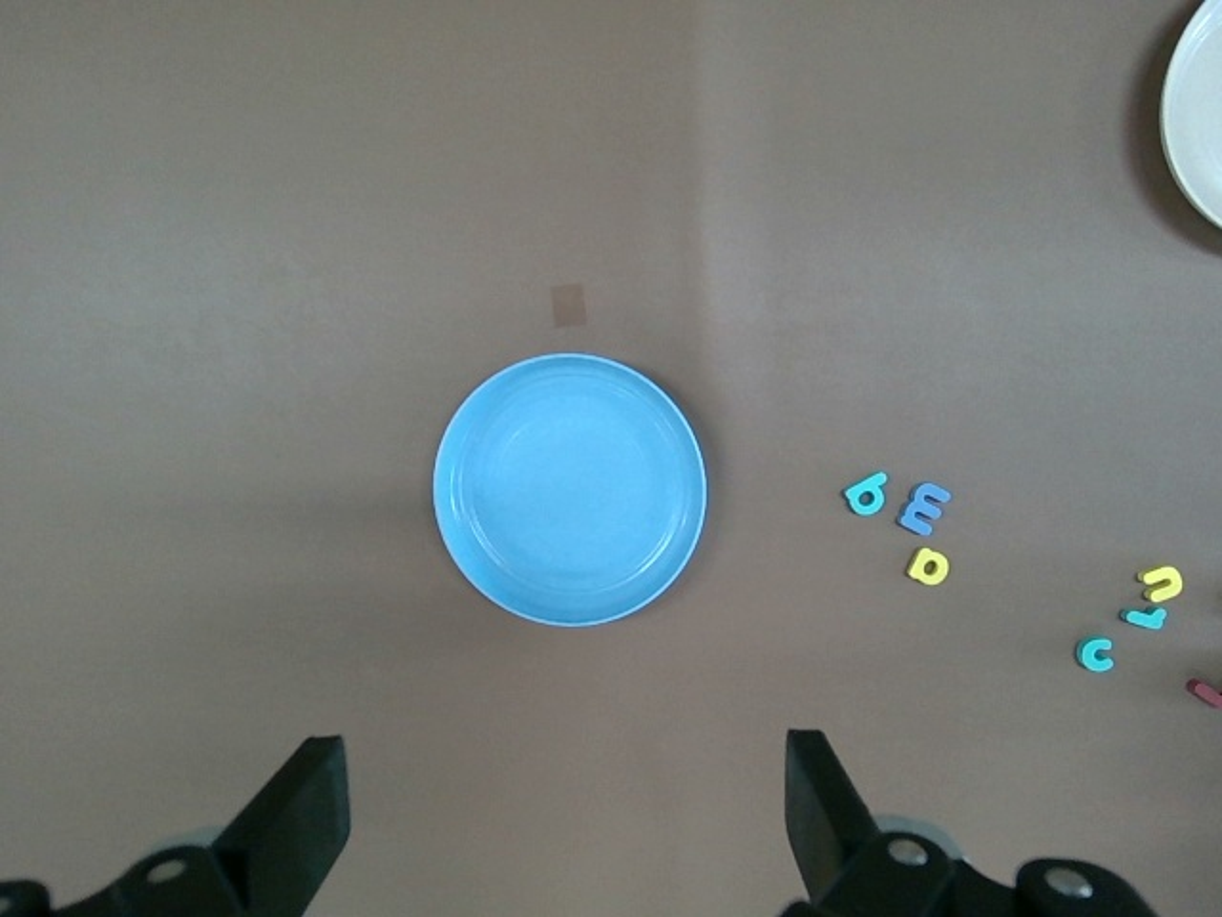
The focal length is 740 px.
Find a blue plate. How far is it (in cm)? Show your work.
Pixel: (569, 488)
Edges: (434, 490), (705, 490)
Apparent size = 705 - 434 = 271 px
True size ≈ 19.6 cm
Depth = focal length * true size / apparent size = 740 * 19.6 / 271 = 53.5 cm
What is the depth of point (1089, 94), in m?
0.504
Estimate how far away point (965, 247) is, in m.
0.520
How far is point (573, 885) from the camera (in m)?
0.591
